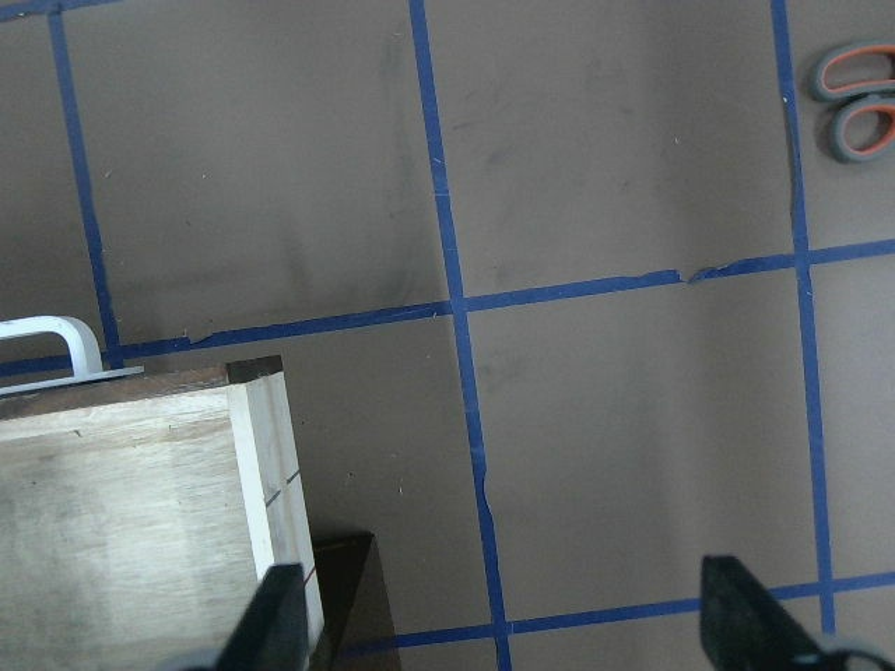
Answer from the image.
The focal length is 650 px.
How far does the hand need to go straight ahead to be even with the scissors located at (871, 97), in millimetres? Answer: 288 mm
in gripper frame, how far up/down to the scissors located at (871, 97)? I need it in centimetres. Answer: 18.8 cm up
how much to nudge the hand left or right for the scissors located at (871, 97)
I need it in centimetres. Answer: 26.3 cm right
